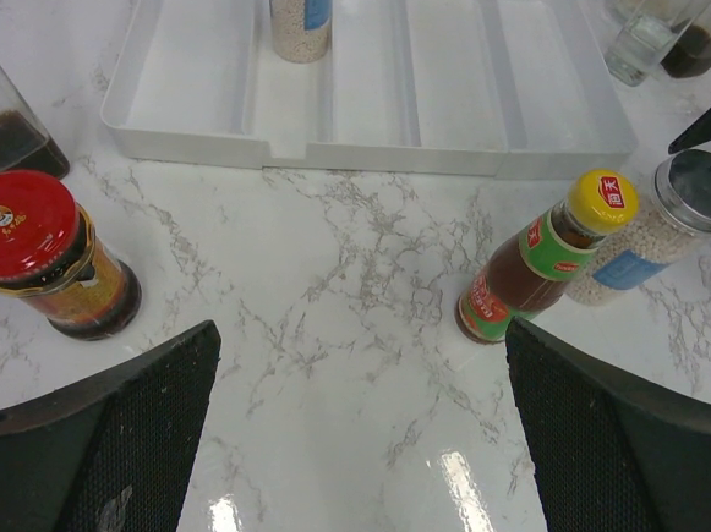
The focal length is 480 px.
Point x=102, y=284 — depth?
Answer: 31.4 cm
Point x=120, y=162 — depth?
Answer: 43.7 cm
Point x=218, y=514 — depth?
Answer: 32.8 cm
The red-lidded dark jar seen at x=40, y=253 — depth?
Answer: 25.4 cm
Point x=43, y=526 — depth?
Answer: 7.2 cm
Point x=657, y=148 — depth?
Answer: 51.1 cm
